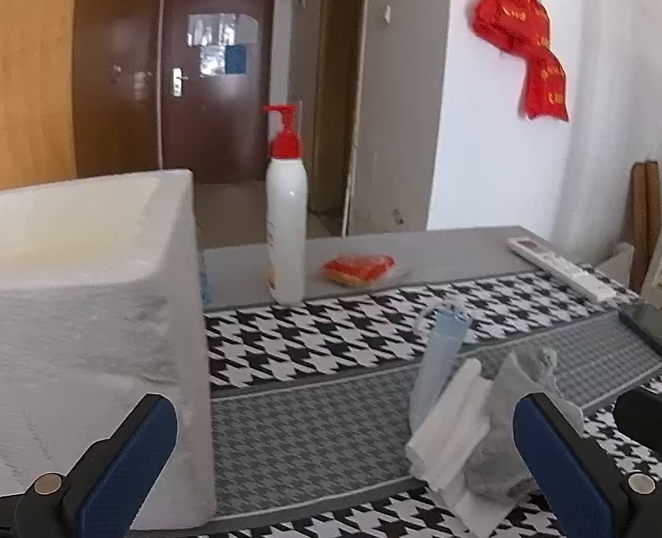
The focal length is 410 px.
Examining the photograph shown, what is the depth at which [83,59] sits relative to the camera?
3.661ft

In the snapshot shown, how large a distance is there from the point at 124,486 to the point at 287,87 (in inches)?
153.59

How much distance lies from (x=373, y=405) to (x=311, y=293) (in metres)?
0.18

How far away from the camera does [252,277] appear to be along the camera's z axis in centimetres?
47.2

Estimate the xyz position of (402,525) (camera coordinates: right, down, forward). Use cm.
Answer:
(4.0, 14.8, 19.9)

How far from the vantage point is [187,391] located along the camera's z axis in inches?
6.47

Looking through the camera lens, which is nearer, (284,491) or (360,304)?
(284,491)

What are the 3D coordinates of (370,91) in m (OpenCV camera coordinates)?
(0.188, -0.880, 1.877)

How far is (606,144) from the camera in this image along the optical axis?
5.345 feet

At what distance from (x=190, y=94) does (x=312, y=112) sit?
1307mm

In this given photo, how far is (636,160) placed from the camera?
1750 millimetres

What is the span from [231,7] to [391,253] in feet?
11.69

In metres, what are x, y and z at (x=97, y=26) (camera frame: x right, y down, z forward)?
(-0.926, -0.958, 1.207)

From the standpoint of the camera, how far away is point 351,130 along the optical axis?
7.552 feet

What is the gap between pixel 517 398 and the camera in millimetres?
263

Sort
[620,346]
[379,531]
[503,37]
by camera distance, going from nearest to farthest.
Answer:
[379,531], [620,346], [503,37]

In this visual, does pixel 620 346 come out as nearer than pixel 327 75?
Yes

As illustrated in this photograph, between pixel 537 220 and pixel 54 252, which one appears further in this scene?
pixel 537 220

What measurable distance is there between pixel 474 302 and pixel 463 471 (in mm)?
248

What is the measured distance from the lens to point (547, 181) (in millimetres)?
1606

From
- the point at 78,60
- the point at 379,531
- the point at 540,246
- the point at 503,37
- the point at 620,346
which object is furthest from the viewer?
the point at 503,37

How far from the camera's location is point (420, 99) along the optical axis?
1458 millimetres

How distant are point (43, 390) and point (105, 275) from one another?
60mm
